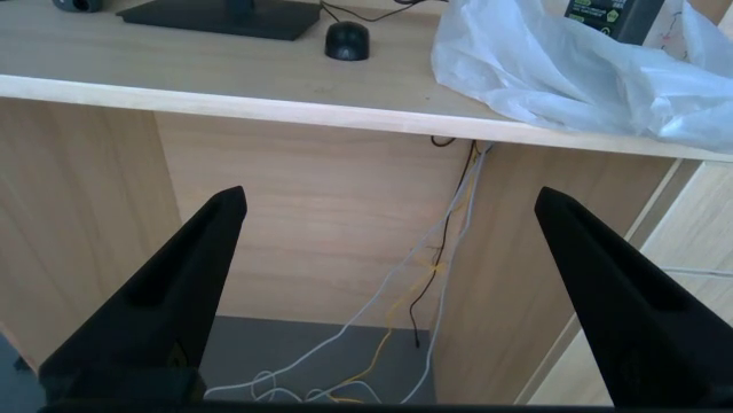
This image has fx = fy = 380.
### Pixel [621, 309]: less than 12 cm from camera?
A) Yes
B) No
A

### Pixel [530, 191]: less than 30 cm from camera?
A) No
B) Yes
A

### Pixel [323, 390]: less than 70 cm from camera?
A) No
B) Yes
A

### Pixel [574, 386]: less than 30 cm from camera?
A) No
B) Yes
A

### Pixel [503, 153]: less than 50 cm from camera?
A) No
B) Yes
A

